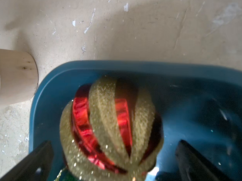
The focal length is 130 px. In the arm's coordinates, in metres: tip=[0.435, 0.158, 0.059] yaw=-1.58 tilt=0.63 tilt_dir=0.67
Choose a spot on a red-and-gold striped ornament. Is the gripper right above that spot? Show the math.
Red-and-gold striped ornament: pixel (111, 129)
Going straight down, the gripper lands at: (114, 148)
Error right in the image ≈ 0.009 m, after correcting for the viewing angle (in raw pixels, the point is left of the landing spot)
Error up in the image ≈ 0.023 m
Image right, in the arm's axes = (cos(yaw), sin(yaw)) = (cos(-1.58), sin(-1.58)) = (-0.009, -1.000)
Image up, in the arm's axes = (-sin(yaw), cos(yaw)) = (1.000, -0.009)
Move = error right × image right + error up × image up = 0.009 × (-0.009, -1.000) + 0.023 × (1.000, -0.009) = (0.023, -0.009) m
Goal = tip + move = (0.435, 0.158) + (0.023, -0.009) = (0.458, 0.149) m
Distance to move = √(0.023² + (-0.009)²) = 0.025 m
Lined up (within 0.02 m)? 0.025 ≥ 0.02, so no
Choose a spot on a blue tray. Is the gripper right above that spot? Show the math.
Blue tray: pixel (149, 71)
Going straight down, the gripper lands at: (114, 148)
Error right in the image ≈ 0.028 m
Error up in the image ≈ 0.052 m
Image right, in the arm's axes = (cos(yaw), sin(yaw)) = (cos(-1.58), sin(-1.58)) = (-0.009, -1.000)
Image up, in the arm's axes = (-sin(yaw), cos(yaw)) = (1.000, -0.009)
Move = error right × image right + error up × image up = 0.028 × (-0.009, -1.000) + 0.052 × (1.000, -0.009) = (0.052, -0.028) m
Goal = tip + move = (0.435, 0.158) + (0.052, -0.028) = (0.487, 0.130) m
Distance to move = √(0.052² + (-0.028)²) = 0.059 m
Lined up (within 0.02 m)? 0.059 ≥ 0.02, so no
